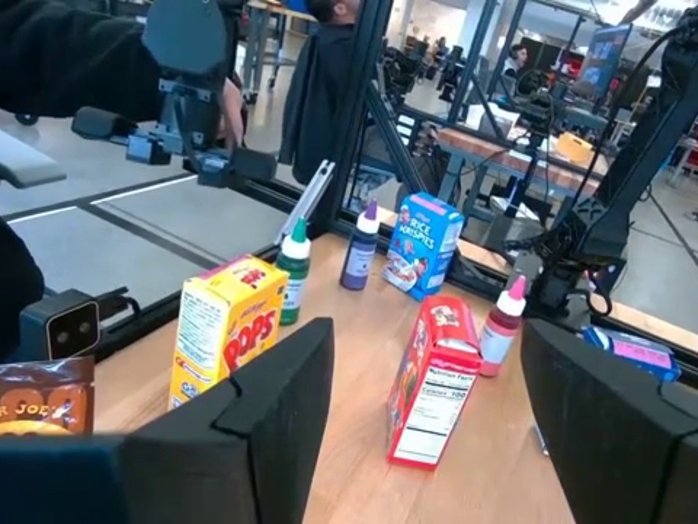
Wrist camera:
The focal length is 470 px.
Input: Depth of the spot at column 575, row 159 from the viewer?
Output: 77.8 inches
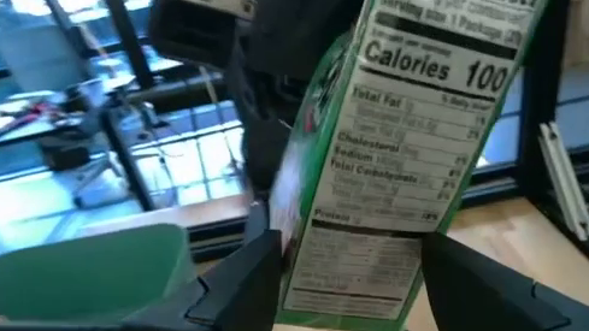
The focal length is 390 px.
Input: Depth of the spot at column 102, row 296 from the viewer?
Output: 19.8 inches
